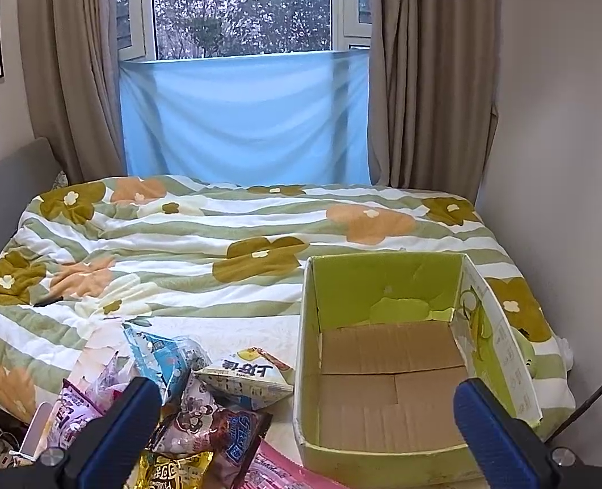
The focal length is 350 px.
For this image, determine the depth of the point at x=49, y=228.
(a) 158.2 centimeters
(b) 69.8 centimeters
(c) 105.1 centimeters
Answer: c
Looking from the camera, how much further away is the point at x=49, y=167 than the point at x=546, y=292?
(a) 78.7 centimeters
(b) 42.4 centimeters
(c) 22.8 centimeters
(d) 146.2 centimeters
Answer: b
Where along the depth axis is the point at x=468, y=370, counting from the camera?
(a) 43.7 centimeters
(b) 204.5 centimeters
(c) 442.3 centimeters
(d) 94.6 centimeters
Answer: a
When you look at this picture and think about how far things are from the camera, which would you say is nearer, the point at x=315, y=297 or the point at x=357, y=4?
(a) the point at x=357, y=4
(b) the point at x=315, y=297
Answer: b
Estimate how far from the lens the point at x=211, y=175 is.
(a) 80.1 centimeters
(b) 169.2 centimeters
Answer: b
